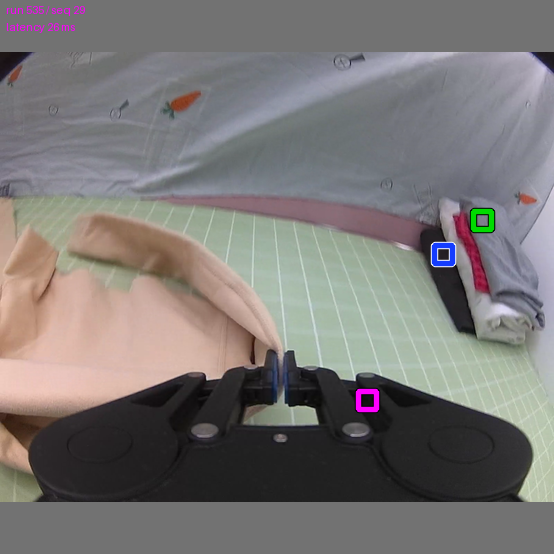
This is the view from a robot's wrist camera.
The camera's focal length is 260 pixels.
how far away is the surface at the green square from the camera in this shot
38.5 centimetres.

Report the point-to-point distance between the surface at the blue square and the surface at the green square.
12.5 centimetres.

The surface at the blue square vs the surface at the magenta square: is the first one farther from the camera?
Yes.

